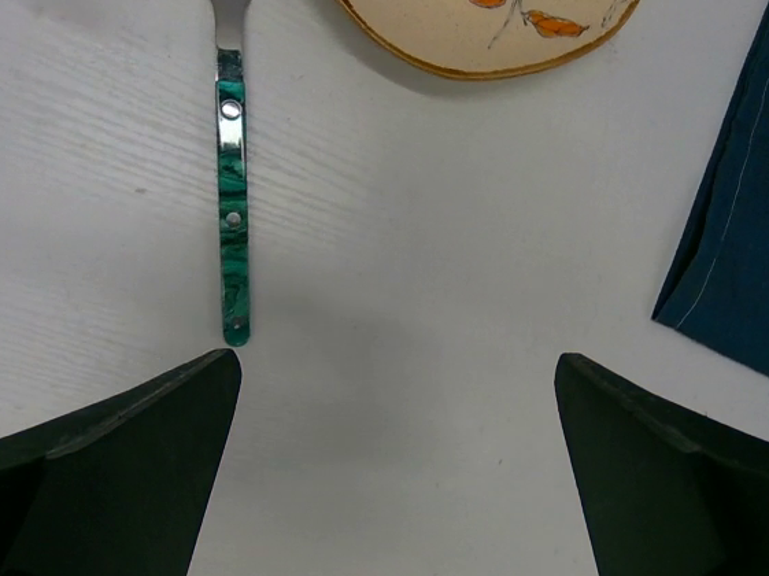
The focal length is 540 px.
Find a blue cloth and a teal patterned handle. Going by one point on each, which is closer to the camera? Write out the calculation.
Blue cloth: pixel (761, 287), depth ≈ 35.3 cm
Teal patterned handle: pixel (232, 87), depth ≈ 22.6 cm
Depths: 22.6 < 35.3
Answer: teal patterned handle
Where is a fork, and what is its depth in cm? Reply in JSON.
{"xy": [228, 2], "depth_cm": 22.7}
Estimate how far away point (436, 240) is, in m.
0.275
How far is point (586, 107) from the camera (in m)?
0.294
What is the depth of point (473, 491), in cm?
30.3
